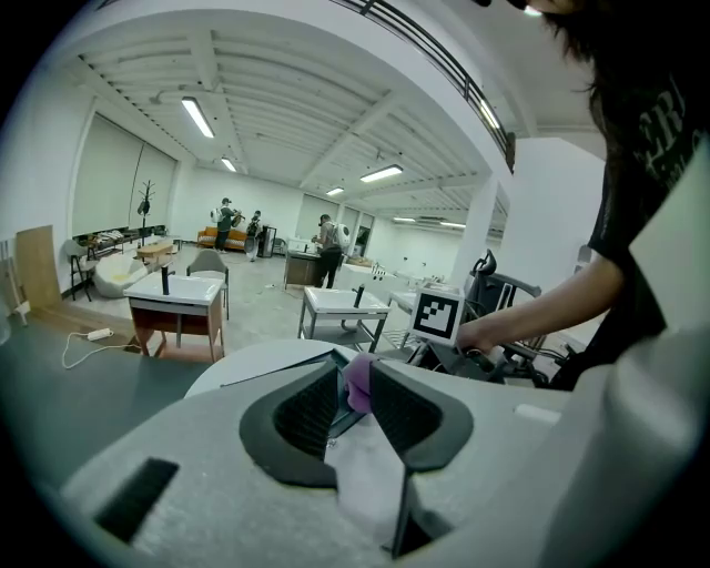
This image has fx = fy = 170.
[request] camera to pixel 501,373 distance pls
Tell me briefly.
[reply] It's about 0.17 m away.
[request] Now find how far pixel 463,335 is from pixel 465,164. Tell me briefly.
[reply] Roughly 3.04 m.
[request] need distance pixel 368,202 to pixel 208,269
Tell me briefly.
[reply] They're about 4.56 m apart.
